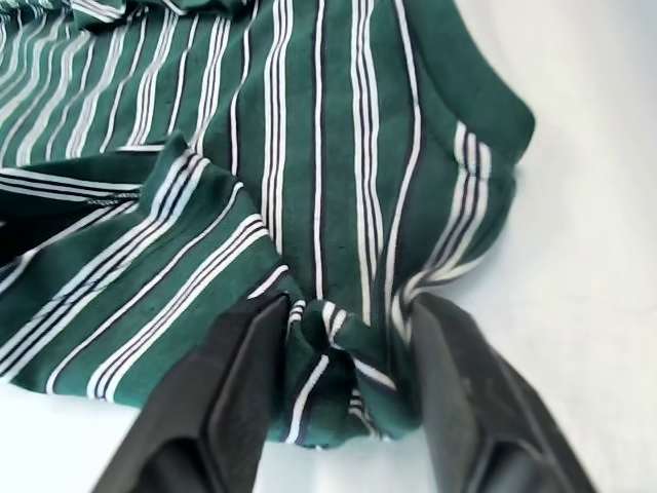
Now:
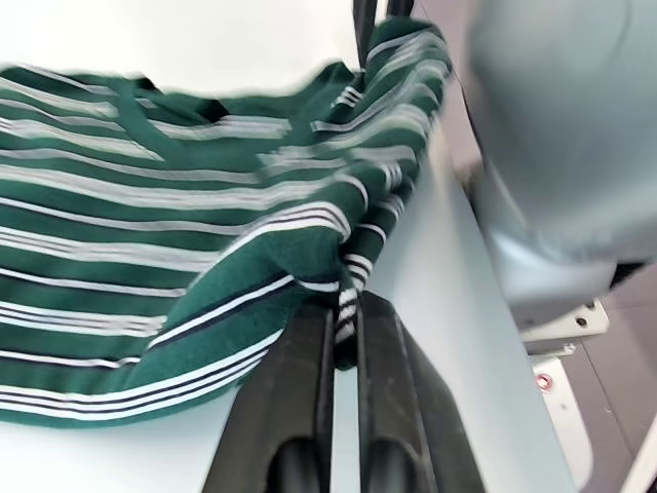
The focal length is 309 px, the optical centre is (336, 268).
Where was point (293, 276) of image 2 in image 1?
moved
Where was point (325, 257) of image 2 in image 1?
moved
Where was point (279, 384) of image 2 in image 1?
on the gripper
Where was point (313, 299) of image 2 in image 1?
on the gripper
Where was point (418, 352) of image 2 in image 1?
on the gripper
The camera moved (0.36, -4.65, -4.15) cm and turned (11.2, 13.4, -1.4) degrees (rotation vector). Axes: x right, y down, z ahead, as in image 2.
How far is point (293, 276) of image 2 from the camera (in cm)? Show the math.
Same point in image 1: it moved, so can't triangulate
Estimated depth ≈ 8.9 cm
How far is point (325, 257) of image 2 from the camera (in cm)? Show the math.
Same point in image 1: it moved, so can't triangulate
Estimated depth ≈ 8.5 cm
